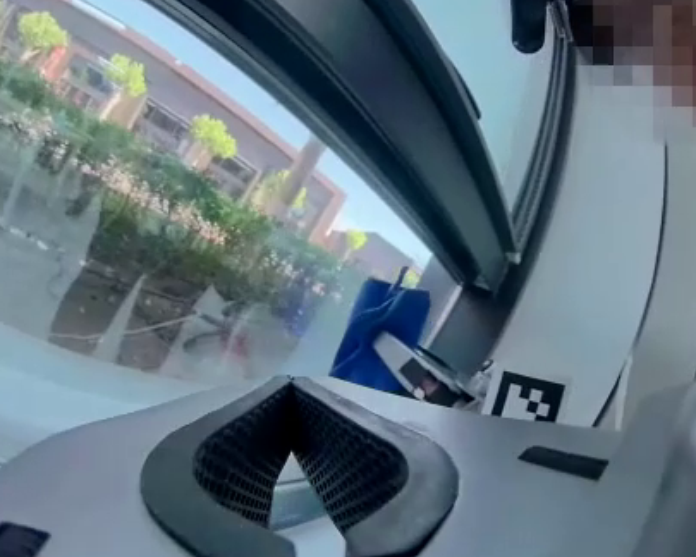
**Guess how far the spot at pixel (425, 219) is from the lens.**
Around 15.9 in.

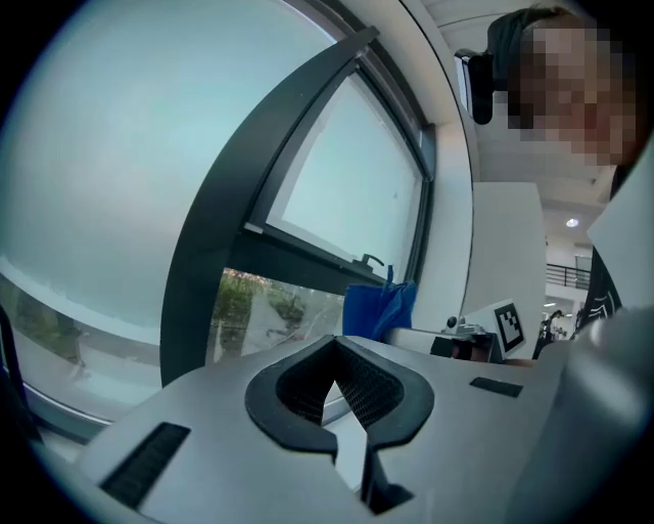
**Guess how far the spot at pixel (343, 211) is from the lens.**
Around 21.2 in.

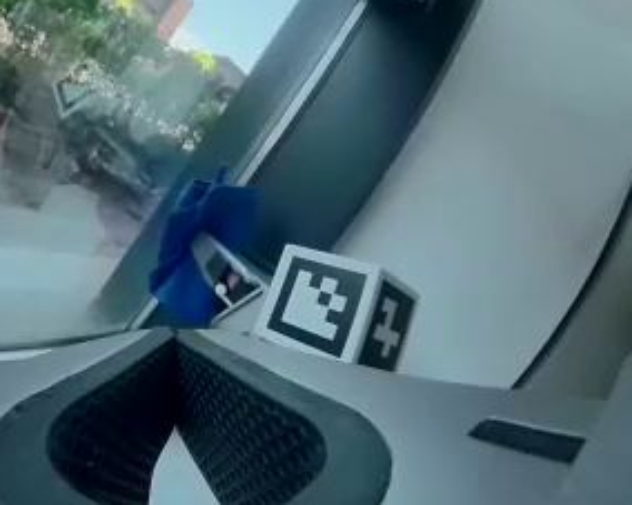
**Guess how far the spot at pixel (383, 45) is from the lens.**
Around 15.1 in.

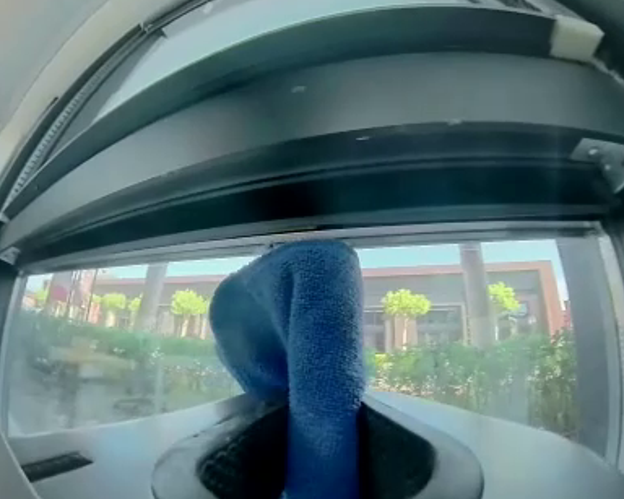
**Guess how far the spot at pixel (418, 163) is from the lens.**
Around 5.5 in.

